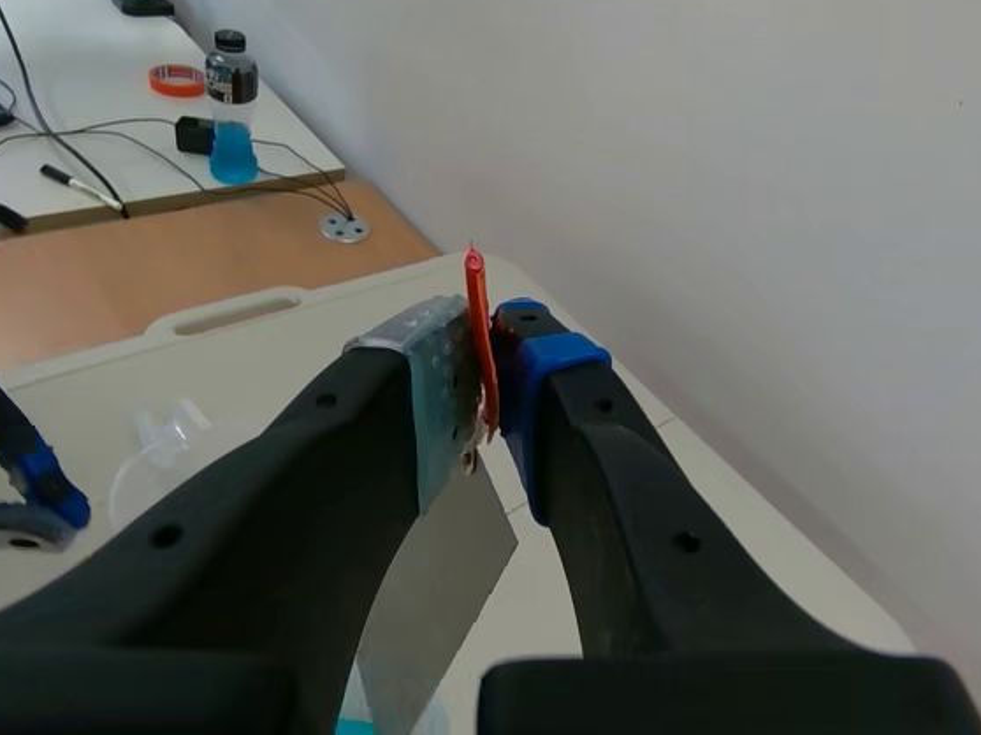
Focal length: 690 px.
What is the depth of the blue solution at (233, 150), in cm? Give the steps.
Physical size ~ 9.2 cm
Opposite edges: (233, 122), (233, 183)
Size in the image = 183 - 122 = 61 px
Distance from the camera = focal length * physical size / size in the image = 690 * 9.2 / 61 = 104.1 cm
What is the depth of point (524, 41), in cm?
81.2
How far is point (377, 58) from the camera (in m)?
1.044
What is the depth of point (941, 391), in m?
0.580
